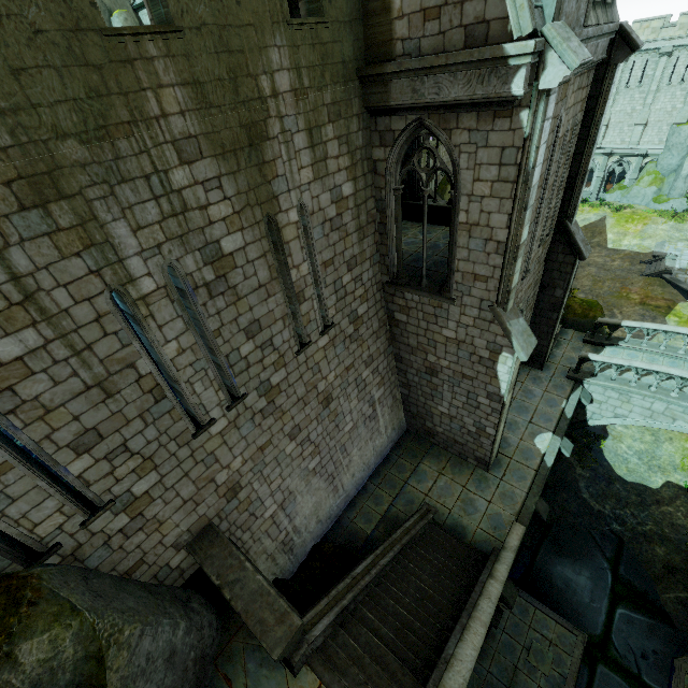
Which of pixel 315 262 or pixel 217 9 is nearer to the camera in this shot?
pixel 217 9

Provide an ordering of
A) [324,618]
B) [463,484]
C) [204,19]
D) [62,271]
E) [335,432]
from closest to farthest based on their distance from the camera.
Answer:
[62,271] → [204,19] → [324,618] → [335,432] → [463,484]

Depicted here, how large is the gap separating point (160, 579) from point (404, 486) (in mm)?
8641

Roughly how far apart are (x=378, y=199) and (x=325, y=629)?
413 inches

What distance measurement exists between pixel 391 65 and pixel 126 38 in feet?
16.3

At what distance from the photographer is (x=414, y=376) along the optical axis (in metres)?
13.1

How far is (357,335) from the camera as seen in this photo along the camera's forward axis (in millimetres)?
11062

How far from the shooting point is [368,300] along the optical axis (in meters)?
11.1

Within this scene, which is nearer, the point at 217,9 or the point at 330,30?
the point at 217,9

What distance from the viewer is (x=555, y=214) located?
12.6 m

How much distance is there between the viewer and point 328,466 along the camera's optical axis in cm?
1153

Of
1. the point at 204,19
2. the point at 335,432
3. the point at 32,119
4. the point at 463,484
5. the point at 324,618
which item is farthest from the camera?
the point at 463,484

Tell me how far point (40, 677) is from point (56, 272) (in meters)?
5.36

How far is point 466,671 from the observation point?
6227 millimetres

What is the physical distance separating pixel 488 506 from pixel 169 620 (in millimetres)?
10453

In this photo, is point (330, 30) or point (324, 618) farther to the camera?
point (324, 618)

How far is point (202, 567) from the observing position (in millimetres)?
7602

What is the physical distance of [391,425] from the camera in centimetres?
1424

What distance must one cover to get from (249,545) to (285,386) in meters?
4.63

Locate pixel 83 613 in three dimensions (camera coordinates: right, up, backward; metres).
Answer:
(-3.74, -3.87, -4.94)

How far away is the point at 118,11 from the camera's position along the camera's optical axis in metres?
27.3

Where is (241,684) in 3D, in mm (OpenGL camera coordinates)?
(-1995, -6610, -6684)

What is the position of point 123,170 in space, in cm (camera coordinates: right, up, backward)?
(-320, 251, -498)
